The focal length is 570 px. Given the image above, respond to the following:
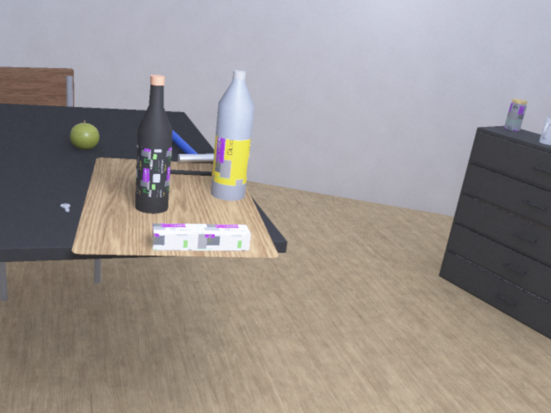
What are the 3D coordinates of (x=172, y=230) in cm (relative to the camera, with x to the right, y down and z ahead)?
(-20.4, 4.7, 111.3)

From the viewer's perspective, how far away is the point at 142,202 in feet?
4.16

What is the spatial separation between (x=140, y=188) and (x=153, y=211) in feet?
0.20

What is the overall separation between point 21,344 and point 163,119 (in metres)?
1.21

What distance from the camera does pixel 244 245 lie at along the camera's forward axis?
1.15 meters

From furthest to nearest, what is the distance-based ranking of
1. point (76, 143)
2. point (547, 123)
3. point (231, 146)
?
point (547, 123), point (76, 143), point (231, 146)

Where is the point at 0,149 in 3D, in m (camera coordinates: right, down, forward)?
(-0.772, -0.160, 1.571)

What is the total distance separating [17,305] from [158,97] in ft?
4.61

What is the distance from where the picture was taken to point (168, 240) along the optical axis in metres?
1.10

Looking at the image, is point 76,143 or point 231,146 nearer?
point 231,146

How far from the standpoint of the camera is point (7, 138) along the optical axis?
5.488ft

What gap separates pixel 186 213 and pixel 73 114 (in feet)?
3.20

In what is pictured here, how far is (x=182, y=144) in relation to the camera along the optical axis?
69.35 inches

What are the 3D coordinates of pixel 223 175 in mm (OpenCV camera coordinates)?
(-128, -76, 1393)

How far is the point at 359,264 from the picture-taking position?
294.6 centimetres

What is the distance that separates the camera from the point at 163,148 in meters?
1.23

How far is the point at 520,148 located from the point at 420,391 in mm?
1152

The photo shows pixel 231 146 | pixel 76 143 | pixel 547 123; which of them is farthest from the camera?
pixel 547 123

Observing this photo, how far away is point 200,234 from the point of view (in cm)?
111.6

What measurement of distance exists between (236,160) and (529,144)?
5.292 ft

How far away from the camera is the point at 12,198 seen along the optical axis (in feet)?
4.13

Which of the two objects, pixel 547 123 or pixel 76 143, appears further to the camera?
pixel 547 123
